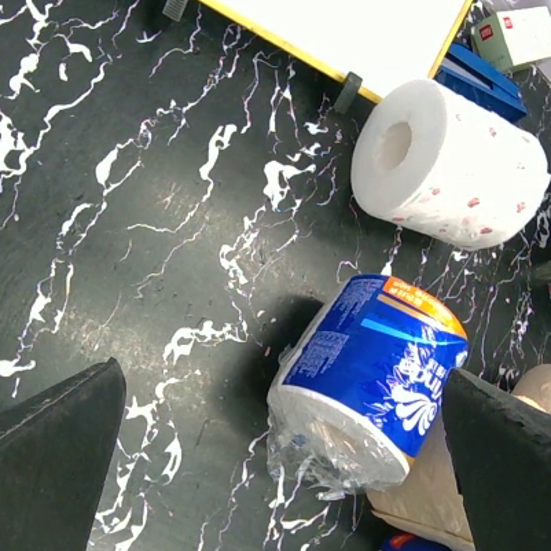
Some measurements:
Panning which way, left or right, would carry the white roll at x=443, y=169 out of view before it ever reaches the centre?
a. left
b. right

a. left

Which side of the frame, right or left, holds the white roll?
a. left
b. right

b. right

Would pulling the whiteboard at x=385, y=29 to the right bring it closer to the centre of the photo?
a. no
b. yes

a. no

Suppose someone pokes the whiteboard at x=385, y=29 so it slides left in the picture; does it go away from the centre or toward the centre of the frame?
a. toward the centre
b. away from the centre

a. toward the centre

